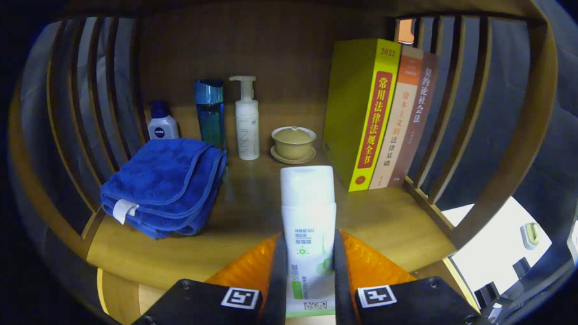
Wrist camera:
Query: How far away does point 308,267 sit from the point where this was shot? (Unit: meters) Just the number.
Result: 0.114
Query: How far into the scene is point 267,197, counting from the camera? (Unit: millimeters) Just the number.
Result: 320
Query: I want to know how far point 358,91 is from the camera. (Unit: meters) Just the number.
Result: 0.270
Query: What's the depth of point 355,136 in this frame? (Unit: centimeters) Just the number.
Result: 29.7
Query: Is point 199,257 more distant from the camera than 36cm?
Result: no
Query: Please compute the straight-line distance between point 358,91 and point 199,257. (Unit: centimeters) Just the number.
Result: 32.7
